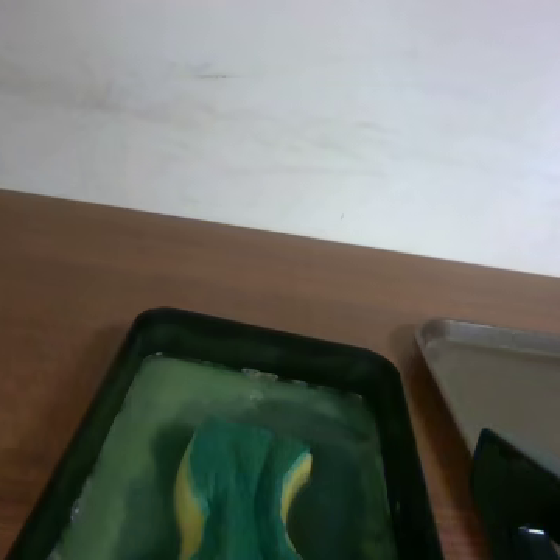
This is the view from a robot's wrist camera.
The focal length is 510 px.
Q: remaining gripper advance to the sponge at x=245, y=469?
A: That'd be 4.9 inches.
